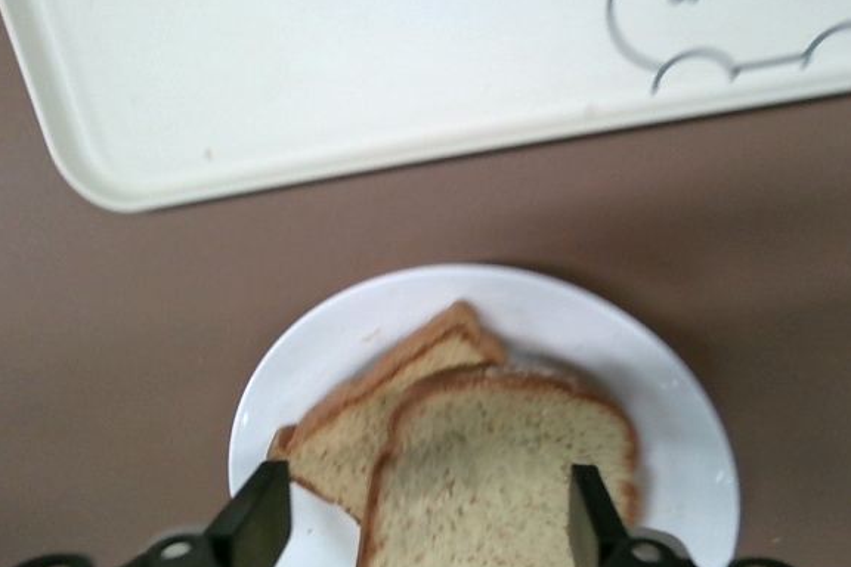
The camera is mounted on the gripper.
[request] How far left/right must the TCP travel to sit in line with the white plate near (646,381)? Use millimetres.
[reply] 81 millimetres right or so.
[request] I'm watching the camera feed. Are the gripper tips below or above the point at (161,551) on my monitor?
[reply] The gripper tips appear above the point at (161,551) in the image.
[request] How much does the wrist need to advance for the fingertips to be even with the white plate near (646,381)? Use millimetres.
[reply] 66 millimetres or so.
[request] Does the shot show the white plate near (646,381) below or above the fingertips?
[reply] The white plate near (646,381) appears above the fingertips in the shot.
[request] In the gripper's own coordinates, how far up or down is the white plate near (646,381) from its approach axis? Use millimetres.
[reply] 11 millimetres up.
